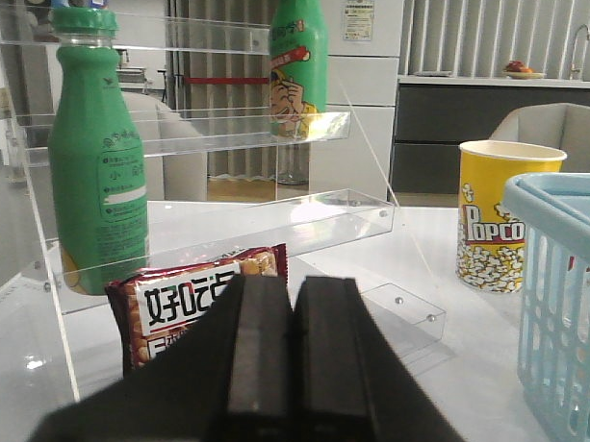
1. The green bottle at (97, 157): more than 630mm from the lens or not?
no
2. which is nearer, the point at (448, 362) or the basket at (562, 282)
the basket at (562, 282)
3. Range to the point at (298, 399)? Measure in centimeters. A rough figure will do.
7cm
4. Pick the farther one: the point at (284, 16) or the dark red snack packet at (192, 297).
the point at (284, 16)
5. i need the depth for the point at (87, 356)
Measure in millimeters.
461mm
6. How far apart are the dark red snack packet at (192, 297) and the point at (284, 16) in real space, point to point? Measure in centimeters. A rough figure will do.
33cm
